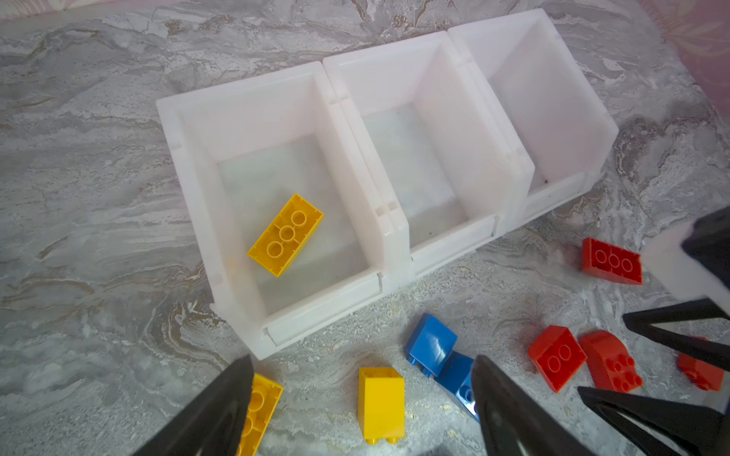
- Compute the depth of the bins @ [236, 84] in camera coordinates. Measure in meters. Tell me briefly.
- In camera coordinates, the bins @ [236, 84] has a depth of 0.186m.
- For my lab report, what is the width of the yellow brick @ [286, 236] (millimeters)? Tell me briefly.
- The real width of the yellow brick @ [286, 236] is roughly 35mm.
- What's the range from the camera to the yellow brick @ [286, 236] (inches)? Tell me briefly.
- In camera coordinates, the yellow brick @ [286, 236] has a depth of 8.8in.
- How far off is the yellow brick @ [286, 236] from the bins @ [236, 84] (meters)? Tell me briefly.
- The straight-line distance between the bins @ [236, 84] and the yellow brick @ [286, 236] is 0.114m.
